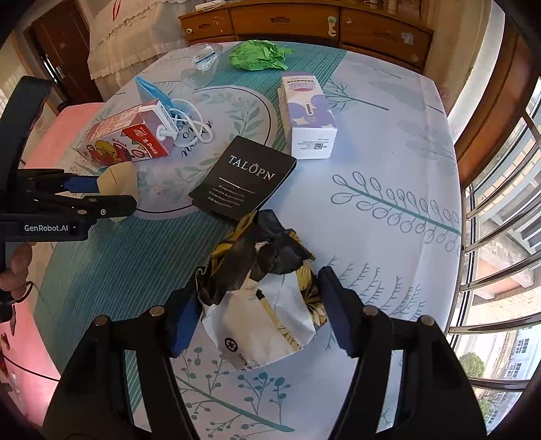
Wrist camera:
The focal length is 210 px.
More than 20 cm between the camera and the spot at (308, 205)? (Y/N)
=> N
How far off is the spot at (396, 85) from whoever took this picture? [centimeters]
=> Depth: 22 cm.
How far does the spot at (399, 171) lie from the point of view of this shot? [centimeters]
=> It's roughly 15 cm from the lens.
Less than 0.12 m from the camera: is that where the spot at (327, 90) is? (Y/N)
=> N
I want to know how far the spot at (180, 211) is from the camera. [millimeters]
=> Approximately 164 mm.
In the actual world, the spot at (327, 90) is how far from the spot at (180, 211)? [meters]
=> Straight line: 0.21 m.
